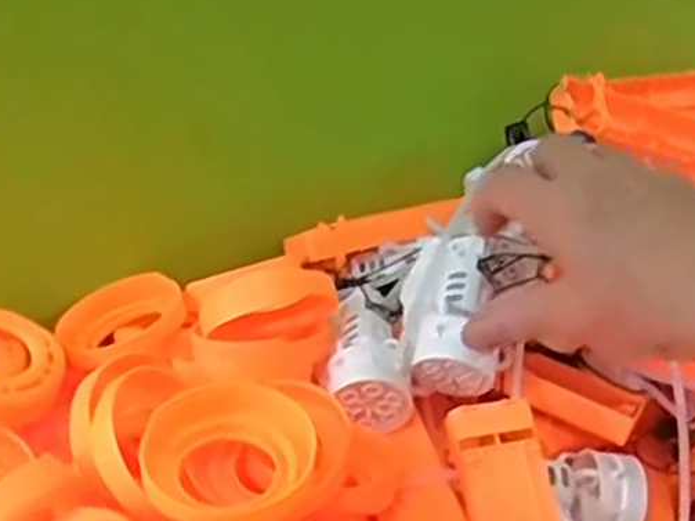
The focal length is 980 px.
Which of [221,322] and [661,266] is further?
[221,322]

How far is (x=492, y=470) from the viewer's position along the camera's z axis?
0.365 metres

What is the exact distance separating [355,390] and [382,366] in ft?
0.046

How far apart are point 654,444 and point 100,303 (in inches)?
10.40

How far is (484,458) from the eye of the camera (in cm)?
36.6

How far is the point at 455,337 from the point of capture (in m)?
0.390

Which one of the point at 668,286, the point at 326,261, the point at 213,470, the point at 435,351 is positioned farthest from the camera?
the point at 326,261

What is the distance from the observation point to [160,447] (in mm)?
334

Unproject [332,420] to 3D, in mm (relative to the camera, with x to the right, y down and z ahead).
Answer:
(-5, 58, 354)

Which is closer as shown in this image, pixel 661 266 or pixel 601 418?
pixel 661 266

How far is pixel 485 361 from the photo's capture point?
399mm

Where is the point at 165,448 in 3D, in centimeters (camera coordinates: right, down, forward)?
(-6.2, 6.4, 33.5)

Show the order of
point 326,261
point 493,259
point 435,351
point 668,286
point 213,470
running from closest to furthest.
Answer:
point 668,286, point 213,470, point 435,351, point 493,259, point 326,261

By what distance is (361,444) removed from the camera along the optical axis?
0.384 meters

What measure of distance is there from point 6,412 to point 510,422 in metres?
0.197

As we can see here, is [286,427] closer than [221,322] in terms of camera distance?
Yes

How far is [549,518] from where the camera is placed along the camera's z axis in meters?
0.360

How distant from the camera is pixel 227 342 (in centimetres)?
39.9

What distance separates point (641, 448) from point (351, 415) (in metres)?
0.150

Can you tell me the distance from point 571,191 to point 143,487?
0.179 metres

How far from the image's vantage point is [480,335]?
387 mm

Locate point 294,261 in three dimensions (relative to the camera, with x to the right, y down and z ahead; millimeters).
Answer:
(-26, 1, 479)

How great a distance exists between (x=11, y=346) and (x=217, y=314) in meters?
0.092
